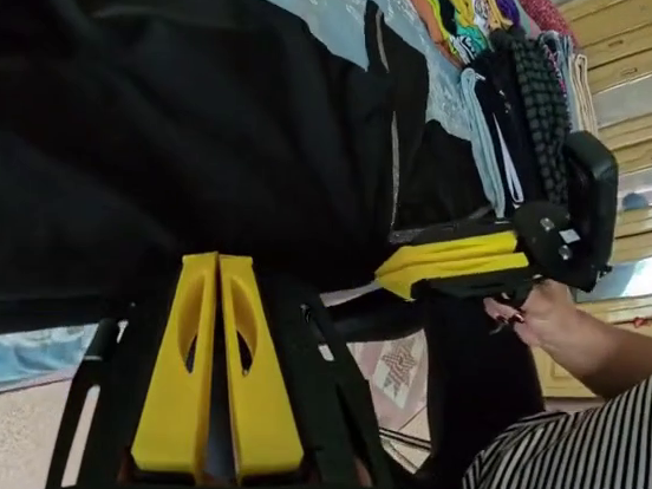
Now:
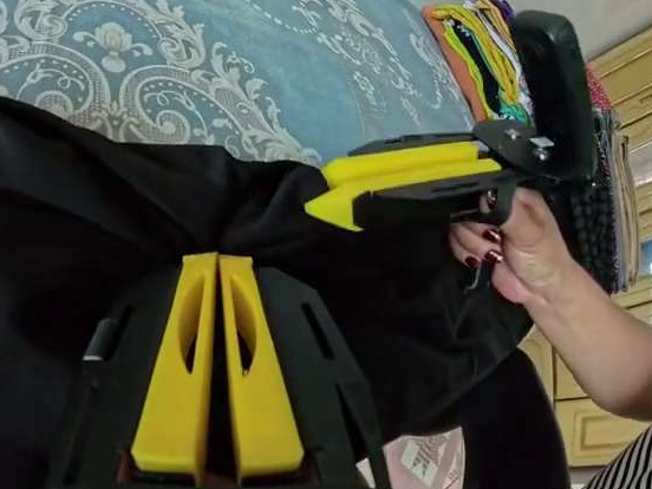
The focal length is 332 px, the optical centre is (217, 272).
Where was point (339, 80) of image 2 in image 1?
out of view
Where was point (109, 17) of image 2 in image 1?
out of view
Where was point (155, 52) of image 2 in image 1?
out of view
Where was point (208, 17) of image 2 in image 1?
out of view
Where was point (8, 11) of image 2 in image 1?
out of view
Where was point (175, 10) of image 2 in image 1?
out of view
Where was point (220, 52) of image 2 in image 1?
out of view
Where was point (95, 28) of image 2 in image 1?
out of view
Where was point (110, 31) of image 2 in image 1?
out of view
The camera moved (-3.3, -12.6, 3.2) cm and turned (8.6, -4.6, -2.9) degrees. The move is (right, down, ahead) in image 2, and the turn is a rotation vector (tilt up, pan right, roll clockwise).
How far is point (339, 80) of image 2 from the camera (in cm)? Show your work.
In image 1: out of view, so can't triangulate
Depth ≈ 52.9 cm
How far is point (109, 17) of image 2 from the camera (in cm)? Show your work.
In image 1: out of view, so can't triangulate
Depth ≈ 34.5 cm
